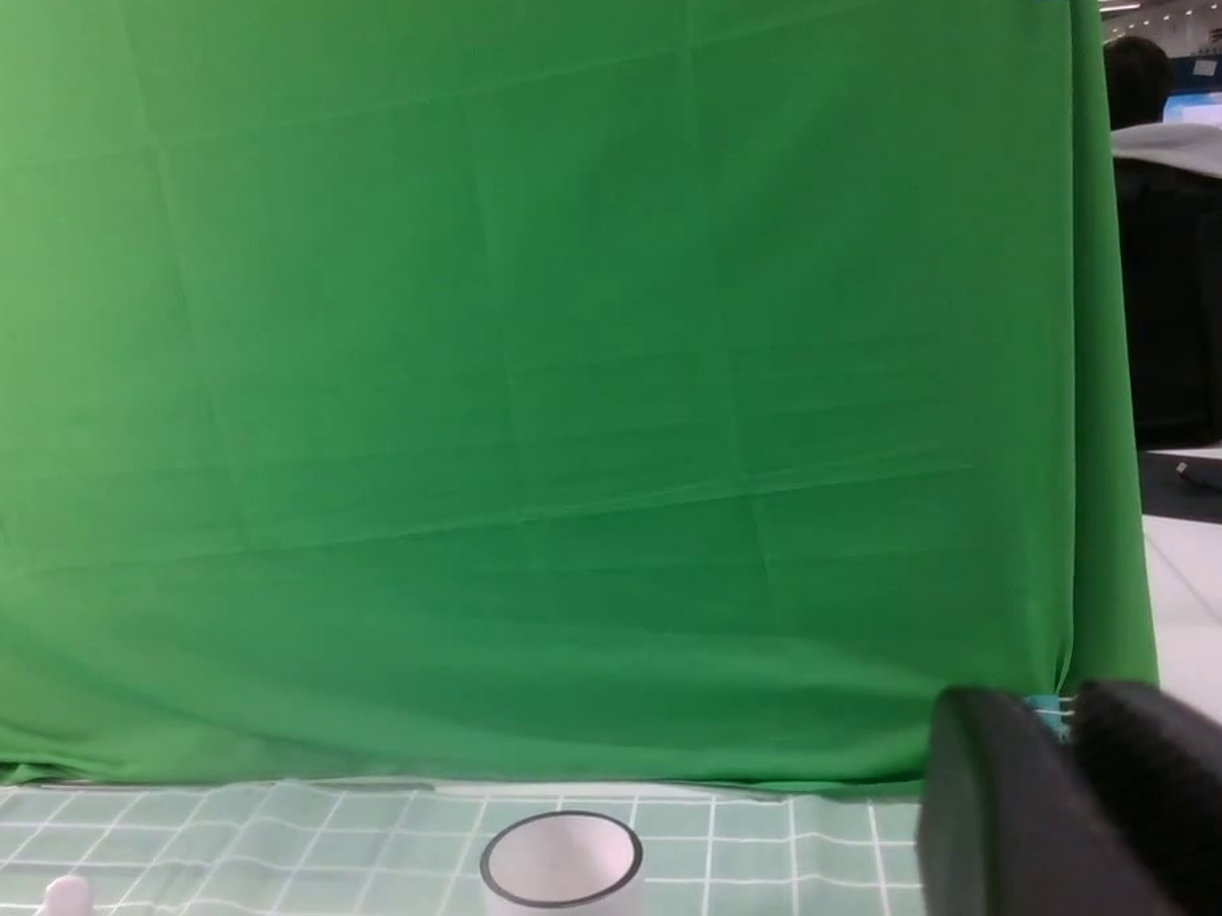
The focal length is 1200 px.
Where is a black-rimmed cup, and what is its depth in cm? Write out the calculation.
Position in the image: (561, 863)
Edge pixels: (479, 862), (642, 862)
Span in the image = 642 − 479 = 163 px
Real span ≈ 7.7 cm
Distance from the camera = focal length × real span ÷ span in the image = 1200 × 7.7 ÷ 163 = 56.7 cm
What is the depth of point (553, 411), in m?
0.723
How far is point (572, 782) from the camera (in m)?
0.774
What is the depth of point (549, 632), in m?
0.764
